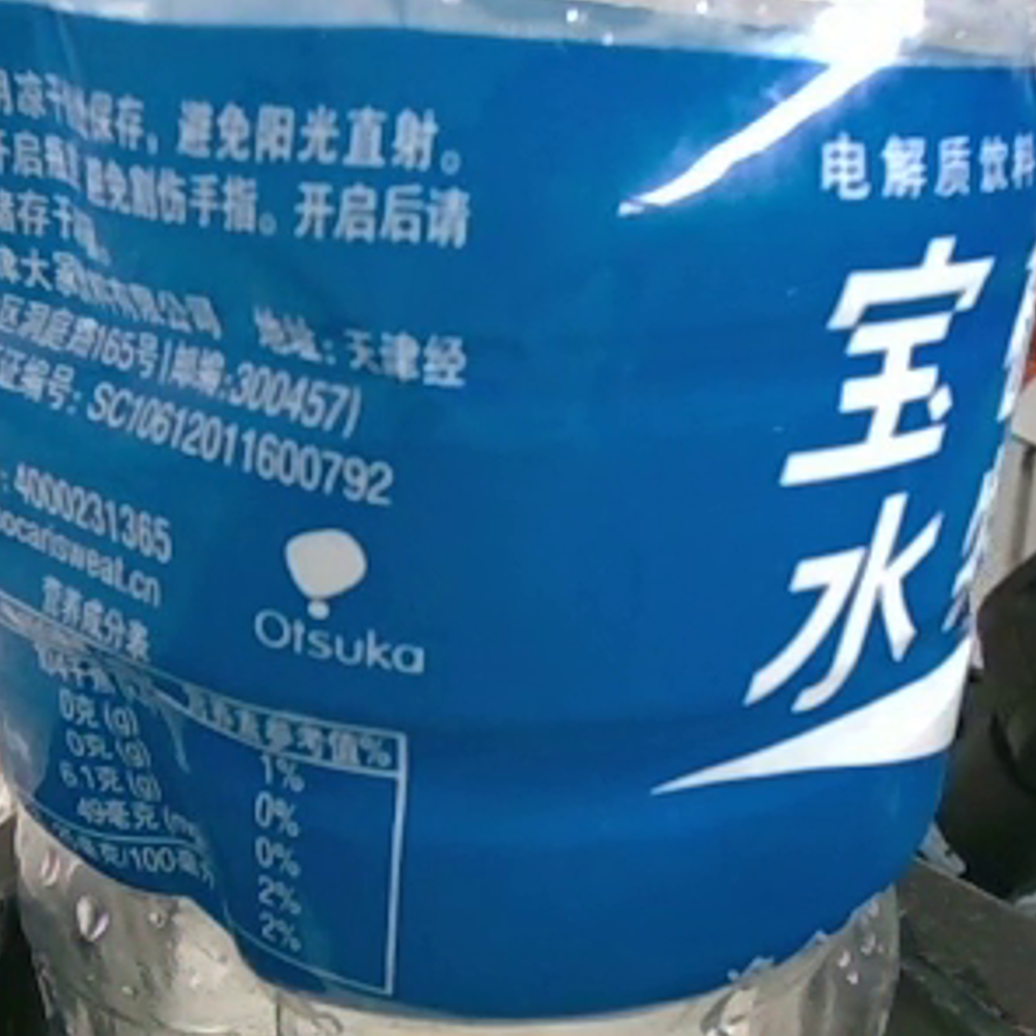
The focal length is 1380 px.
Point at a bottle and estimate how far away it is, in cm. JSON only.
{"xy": [456, 215], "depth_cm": 5.5}
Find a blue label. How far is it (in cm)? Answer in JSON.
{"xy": [456, 439], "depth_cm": 5.8}
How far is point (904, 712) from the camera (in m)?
0.073
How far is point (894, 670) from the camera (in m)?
0.071
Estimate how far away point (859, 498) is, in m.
0.064
